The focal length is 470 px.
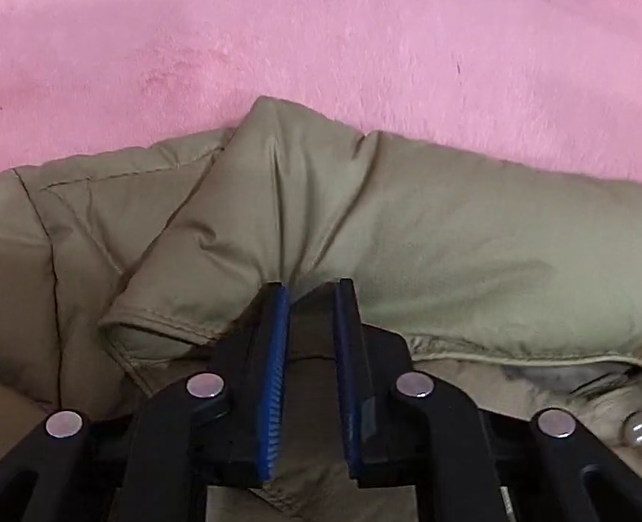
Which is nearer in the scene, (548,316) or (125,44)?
(548,316)

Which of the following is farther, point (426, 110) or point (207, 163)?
point (426, 110)

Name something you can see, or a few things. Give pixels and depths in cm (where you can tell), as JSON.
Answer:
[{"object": "puffy khaki jacket", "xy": [462, 230], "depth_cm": 12.2}, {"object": "pink blanket", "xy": [236, 26], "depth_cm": 16.2}, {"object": "snap button", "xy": [637, 430]}]

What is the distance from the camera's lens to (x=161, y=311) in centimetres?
10.2

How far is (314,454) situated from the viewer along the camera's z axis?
0.100 meters

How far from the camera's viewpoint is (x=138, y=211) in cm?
11.7

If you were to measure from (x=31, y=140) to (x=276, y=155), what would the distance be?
92 mm

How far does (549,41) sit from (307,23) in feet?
0.423

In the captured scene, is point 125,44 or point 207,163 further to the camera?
point 125,44

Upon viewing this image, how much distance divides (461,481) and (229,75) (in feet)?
0.486

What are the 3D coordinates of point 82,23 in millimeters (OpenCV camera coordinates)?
(-96, -91, 149)

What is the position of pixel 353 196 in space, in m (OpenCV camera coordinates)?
(0.009, -0.017, 0.124)

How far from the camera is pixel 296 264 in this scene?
120 mm

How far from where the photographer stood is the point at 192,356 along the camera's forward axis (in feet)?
0.351

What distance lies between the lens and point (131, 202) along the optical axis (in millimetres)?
118

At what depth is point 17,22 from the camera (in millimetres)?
143

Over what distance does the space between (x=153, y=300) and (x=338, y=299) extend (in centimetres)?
4.3

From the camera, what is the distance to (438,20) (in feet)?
0.600
